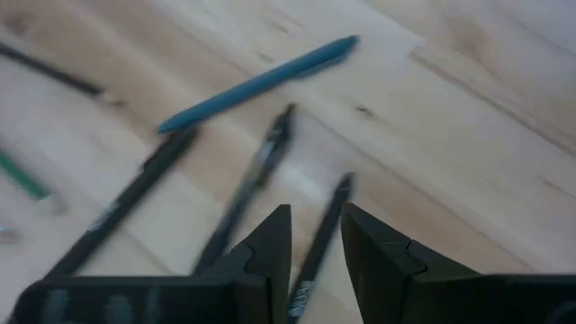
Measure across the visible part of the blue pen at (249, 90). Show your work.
True size ~ 14.3 cm
Edge pixels: (160, 131), (357, 42)
Size in the image = sqrt((357 - 160)**2 + (131 - 42)**2) = 216 px
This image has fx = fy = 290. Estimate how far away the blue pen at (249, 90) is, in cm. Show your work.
Depth = focal length * true size / size in the image = 290 * 14.3 / 216 = 19.2 cm
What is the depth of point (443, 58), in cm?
19.9
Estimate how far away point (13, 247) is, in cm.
16.3
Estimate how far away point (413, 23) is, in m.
0.21
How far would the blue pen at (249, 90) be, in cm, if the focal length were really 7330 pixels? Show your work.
Depth = focal length * true size / size in the image = 7330 * 14.3 / 216 = 485.3 cm
